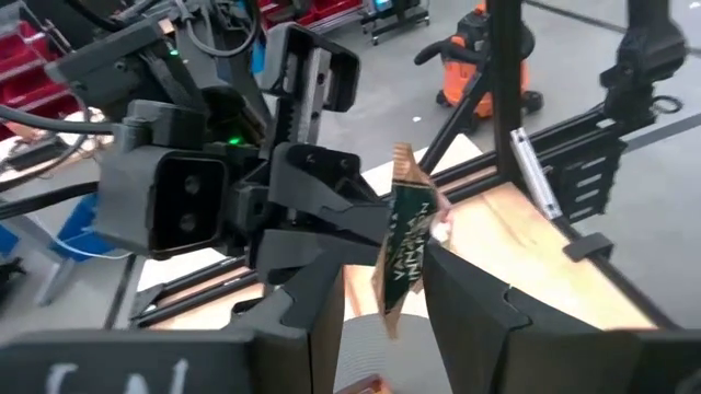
Prompt: Tell me if the tool tip is pointed at the brown sachet seen at column 414, row 204 with no more than 1.7 in of miss. True or false?
Response: True.

